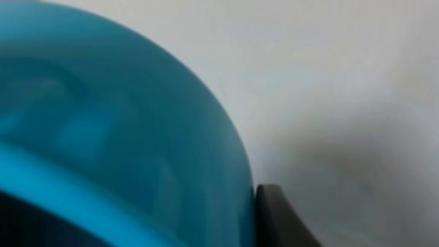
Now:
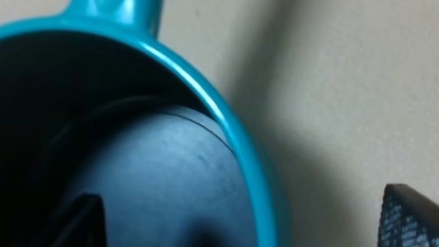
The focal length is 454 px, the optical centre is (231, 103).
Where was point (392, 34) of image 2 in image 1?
out of view
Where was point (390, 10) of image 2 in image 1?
out of view
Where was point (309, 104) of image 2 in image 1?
out of view
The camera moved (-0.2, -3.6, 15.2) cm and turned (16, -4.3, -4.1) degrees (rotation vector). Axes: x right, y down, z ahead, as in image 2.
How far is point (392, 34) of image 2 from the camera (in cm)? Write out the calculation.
In image 1: out of view, so can't triangulate
Depth ≈ 14.7 cm
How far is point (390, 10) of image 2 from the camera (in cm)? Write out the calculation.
In image 1: out of view, so can't triangulate
Depth ≈ 14.8 cm
